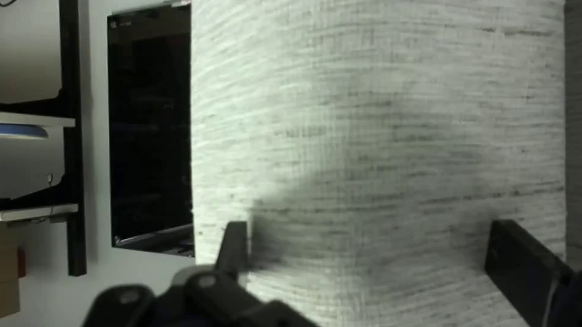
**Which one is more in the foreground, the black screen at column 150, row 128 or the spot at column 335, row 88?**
the spot at column 335, row 88

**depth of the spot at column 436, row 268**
approximately 158 mm

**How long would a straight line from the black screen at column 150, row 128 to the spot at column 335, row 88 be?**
approximately 1801 mm

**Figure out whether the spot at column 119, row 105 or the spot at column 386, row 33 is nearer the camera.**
the spot at column 386, row 33

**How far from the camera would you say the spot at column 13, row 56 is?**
approximately 2070 mm

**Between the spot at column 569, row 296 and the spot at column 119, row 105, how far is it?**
approximately 1962 mm

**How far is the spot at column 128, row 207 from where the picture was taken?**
approximately 1854 mm

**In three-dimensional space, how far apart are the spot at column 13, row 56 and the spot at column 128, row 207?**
approximately 945 mm

